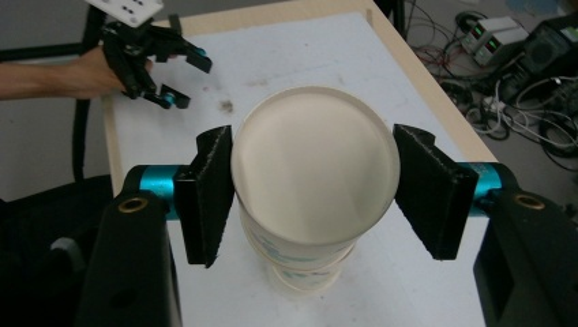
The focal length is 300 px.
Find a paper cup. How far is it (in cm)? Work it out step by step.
Position in the image: (315, 157)
Opposite edges: (246, 117), (367, 229)
Apparent size = sqrt((367 - 246)**2 + (229 - 117)**2) = 165 px
True size ~ 5.4 cm
Distance from the camera = focal length * true size / apparent size = 300 * 5.4 / 165 = 9.8 cm
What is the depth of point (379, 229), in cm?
40.5
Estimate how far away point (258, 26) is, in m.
0.577
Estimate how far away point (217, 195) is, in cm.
8.9
